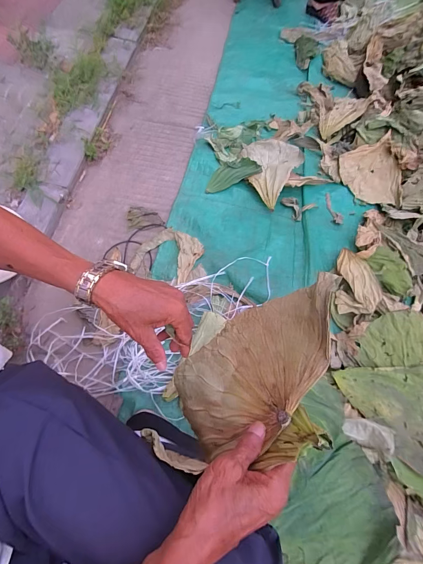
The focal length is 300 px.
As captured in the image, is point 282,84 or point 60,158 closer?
point 60,158

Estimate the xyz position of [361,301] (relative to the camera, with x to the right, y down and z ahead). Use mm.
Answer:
(389, 51, 767)

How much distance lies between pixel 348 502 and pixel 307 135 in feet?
3.511

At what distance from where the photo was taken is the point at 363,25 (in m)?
1.185

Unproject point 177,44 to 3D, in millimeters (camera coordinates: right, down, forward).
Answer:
(-153, -1069, 1331)

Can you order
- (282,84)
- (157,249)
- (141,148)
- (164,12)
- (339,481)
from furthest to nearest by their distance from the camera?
(164,12)
(282,84)
(141,148)
(157,249)
(339,481)

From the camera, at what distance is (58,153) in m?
0.929

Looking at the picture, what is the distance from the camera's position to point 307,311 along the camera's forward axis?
375 mm

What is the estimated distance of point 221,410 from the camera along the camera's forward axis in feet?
1.131

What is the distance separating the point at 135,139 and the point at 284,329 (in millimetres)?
942

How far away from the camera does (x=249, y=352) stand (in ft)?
1.275

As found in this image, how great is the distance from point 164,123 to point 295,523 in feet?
3.963

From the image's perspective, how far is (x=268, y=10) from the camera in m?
1.495

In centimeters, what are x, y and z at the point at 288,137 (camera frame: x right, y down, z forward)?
(27.4, -51.2, 104.9)

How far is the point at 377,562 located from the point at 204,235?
0.788 meters

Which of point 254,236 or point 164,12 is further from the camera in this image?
point 164,12

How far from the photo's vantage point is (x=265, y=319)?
42.1 centimetres

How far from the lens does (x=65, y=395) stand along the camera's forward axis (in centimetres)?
32.9

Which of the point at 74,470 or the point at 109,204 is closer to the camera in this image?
the point at 74,470

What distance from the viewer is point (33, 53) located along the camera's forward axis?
1102 millimetres

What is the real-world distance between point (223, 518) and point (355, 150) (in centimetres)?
106.5

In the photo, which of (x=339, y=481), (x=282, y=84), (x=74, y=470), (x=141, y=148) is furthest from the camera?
(x=282, y=84)

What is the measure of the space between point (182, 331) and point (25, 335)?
579 mm
